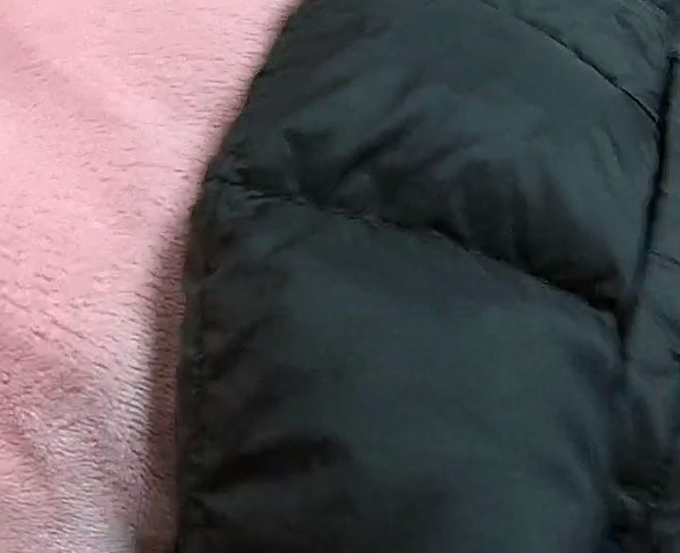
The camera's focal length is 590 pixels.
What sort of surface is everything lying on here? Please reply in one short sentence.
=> It is lying on a soft, fuzzy pink fabric.
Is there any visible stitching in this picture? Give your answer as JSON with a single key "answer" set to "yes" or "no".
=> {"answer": "yes"}
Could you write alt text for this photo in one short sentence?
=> Close-up of a dark quilted, padded garment resting on plush pink fabric.
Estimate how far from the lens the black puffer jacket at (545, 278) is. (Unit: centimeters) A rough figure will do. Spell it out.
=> Eleven centimetres.
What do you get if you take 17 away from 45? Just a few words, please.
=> 28
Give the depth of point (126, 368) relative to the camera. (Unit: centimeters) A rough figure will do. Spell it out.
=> Eleven centimetres.
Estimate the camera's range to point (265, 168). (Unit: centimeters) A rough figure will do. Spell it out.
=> Eleven centimetres.
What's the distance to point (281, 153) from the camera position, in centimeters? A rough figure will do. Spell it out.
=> Eleven centimetres.
